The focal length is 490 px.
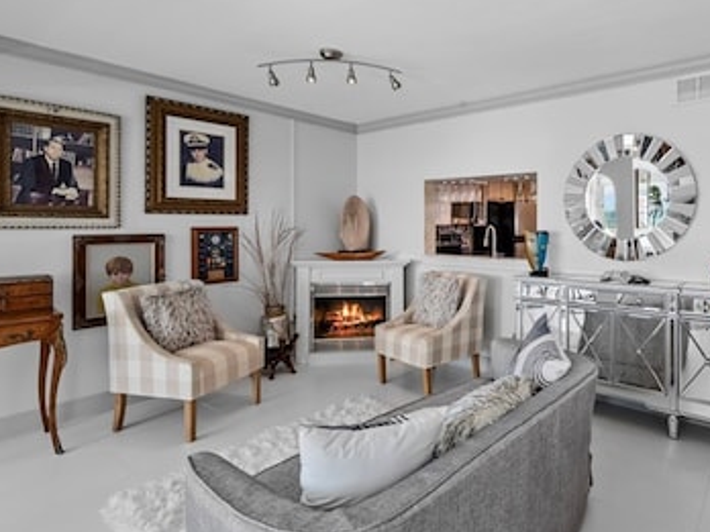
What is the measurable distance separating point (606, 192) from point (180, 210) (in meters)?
3.34

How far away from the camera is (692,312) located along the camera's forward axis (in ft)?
8.86

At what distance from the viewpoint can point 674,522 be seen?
2.02 m

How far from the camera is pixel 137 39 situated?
3275 mm

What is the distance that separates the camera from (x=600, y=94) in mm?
3385

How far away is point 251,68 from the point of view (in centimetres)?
366

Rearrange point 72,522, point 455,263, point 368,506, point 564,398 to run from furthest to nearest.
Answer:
point 455,263, point 72,522, point 564,398, point 368,506

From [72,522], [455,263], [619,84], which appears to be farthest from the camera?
[455,263]

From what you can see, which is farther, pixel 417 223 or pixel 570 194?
pixel 417 223

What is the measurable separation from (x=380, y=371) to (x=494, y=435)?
2.78m

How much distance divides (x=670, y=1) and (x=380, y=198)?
3.38 meters

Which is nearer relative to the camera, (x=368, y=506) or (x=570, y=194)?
(x=368, y=506)

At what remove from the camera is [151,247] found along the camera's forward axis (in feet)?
13.6

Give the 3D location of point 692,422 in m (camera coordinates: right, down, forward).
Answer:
(2.27, 1.06, 2.95)

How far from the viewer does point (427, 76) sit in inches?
141

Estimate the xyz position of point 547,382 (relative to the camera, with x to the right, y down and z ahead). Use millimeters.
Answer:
(851, 502, 2027)

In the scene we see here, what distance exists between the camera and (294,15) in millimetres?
2707

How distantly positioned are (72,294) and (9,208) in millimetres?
652

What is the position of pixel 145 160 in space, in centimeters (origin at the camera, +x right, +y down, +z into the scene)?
(-148, -81, 407)

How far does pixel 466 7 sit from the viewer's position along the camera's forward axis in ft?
7.95

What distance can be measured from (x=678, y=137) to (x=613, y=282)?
1111 millimetres

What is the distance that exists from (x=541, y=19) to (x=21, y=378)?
3828 mm

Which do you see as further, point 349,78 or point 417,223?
point 417,223
